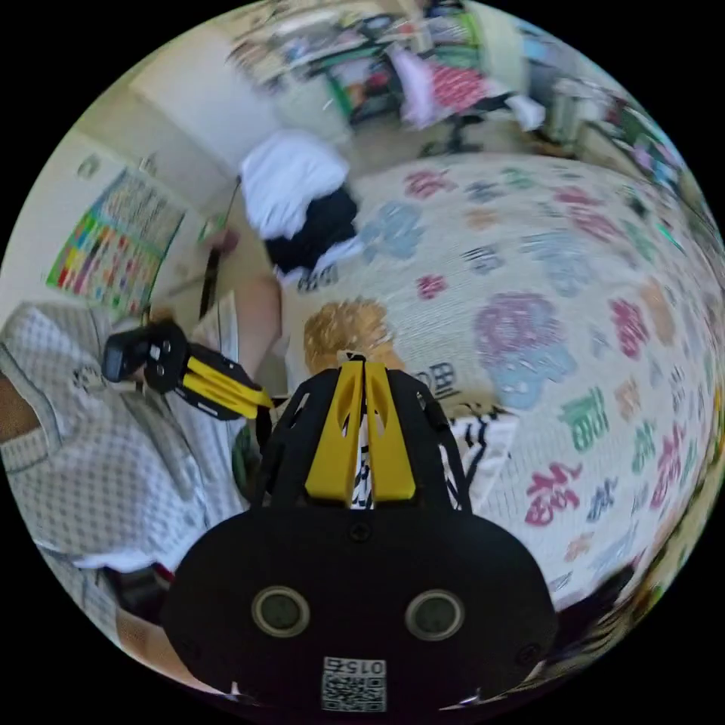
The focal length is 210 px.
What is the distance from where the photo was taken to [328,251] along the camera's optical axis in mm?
402

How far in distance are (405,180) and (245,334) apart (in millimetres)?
545

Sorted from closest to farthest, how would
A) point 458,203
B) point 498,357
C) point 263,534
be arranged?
point 263,534 < point 498,357 < point 458,203

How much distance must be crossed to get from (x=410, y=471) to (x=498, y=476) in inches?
11.83

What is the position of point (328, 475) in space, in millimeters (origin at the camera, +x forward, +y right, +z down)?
(63, -10, 35)

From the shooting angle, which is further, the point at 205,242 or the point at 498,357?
the point at 205,242

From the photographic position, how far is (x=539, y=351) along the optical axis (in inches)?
10.58

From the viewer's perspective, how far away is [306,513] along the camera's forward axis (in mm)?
48

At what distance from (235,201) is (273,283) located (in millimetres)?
2459

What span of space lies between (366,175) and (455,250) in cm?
36.9

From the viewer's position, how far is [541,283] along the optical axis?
28.1 cm

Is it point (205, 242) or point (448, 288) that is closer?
point (448, 288)

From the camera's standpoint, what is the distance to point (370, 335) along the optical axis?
1.188 feet

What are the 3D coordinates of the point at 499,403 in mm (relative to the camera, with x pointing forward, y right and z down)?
(276, 208, 54)

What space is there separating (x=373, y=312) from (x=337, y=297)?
8.1 cm

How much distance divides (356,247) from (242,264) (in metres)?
1.44

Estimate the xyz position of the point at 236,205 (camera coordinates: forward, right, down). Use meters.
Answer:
(1.697, -1.383, -1.799)

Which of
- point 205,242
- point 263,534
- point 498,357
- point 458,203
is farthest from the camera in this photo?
point 205,242

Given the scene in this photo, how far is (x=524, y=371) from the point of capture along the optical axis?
10.70 inches

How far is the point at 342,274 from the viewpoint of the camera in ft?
1.32

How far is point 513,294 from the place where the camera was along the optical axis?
29.5cm

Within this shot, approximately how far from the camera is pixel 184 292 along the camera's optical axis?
115.7 centimetres
